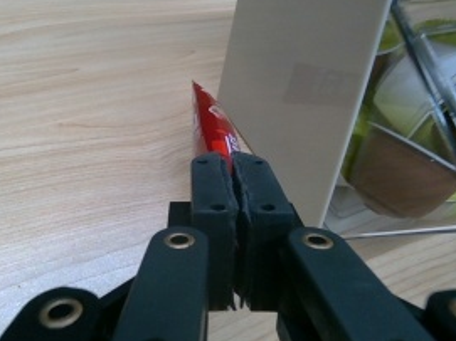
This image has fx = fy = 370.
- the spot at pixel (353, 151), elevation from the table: 5 centimetres.
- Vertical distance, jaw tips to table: 8 centimetres.
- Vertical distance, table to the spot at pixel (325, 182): 4 centimetres.
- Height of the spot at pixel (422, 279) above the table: 0 centimetres.
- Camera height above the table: 17 centimetres.
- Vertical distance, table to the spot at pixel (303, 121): 5 centimetres.
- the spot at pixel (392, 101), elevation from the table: 7 centimetres.
